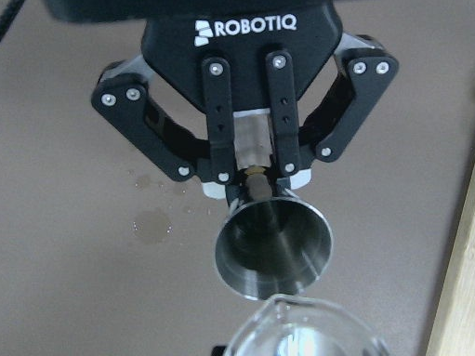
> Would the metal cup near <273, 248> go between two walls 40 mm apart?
no
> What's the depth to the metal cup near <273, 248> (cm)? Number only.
21.9
